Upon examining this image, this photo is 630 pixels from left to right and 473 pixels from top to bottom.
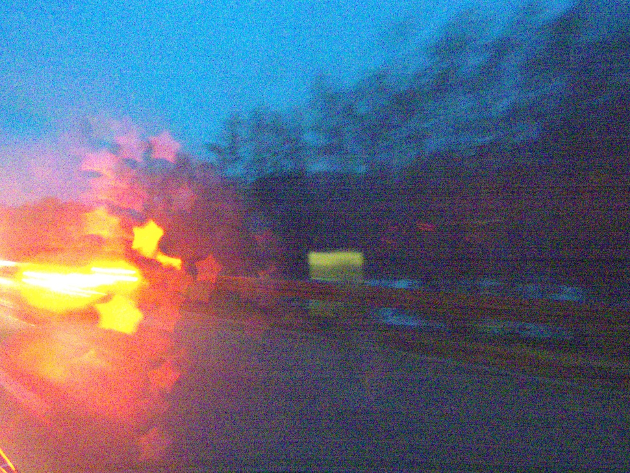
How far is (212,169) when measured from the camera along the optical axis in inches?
1520

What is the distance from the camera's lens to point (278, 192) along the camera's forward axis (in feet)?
130

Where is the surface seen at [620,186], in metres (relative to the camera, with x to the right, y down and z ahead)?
(14.27, -2.29, 19.62)

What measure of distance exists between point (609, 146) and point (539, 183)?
11.0ft

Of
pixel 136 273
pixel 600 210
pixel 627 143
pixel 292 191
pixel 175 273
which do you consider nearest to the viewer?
pixel 136 273

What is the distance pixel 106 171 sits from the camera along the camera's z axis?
45847 millimetres

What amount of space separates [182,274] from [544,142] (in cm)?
2256

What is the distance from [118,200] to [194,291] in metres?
45.0

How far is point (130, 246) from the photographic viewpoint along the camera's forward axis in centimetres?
4706

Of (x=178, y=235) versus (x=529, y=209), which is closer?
(x=529, y=209)

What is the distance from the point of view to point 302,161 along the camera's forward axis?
35046 mm

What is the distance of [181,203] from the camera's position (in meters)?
39.2

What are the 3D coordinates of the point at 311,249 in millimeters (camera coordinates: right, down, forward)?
(-350, 1071, 34047)

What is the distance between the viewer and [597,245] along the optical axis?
20515 millimetres

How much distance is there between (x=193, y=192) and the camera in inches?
1718

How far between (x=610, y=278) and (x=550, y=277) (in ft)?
13.6

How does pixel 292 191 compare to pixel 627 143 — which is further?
pixel 292 191

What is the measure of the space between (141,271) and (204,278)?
211 centimetres

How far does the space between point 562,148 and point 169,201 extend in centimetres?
3271

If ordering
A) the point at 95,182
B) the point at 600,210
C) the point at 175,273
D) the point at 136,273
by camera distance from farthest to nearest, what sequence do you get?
the point at 95,182 → the point at 600,210 → the point at 175,273 → the point at 136,273

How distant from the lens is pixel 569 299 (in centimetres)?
464

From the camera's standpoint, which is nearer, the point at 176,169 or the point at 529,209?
the point at 529,209

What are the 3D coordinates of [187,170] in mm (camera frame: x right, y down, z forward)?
(-13992, -7027, 41964)
